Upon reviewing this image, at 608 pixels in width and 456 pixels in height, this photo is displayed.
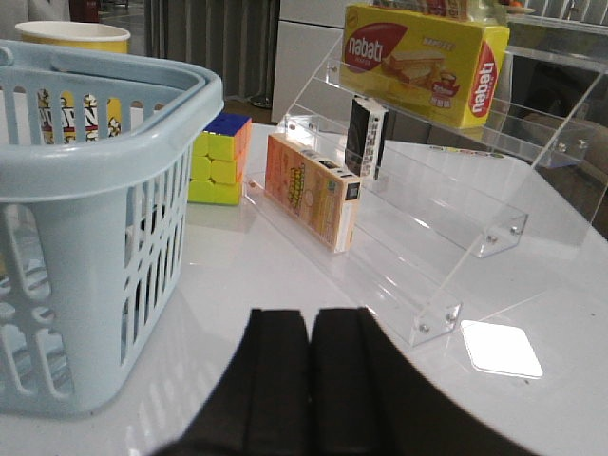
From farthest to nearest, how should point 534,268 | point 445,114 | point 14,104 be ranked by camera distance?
1. point 534,268
2. point 445,114
3. point 14,104

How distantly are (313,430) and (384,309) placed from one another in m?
0.363

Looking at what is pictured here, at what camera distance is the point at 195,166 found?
547 mm

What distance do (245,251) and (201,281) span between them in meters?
0.070

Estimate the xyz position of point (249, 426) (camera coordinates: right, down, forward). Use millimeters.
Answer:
(-8, 33, 74)

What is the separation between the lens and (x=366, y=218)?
1.937 ft

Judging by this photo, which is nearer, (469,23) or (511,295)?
(469,23)

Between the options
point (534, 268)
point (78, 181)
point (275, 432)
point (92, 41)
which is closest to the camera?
point (275, 432)

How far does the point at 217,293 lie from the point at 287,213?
16.5 cm

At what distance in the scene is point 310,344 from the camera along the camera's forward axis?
0.104 metres

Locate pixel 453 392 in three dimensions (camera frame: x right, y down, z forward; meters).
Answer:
(0.113, 0.130, 0.348)

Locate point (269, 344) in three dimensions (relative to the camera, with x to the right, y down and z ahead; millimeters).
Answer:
(-6, 26, 96)

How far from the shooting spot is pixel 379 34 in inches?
19.97

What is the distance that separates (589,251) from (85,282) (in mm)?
577

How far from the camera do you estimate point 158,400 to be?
31.4 cm

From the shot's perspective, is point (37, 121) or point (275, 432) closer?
point (275, 432)

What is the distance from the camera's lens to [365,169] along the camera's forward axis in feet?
1.608

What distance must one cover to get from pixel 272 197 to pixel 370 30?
0.220 metres

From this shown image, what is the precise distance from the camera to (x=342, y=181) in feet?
1.502

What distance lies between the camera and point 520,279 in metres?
0.501

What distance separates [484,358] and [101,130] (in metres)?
0.366

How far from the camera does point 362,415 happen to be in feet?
0.260

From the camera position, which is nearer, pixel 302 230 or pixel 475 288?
pixel 475 288
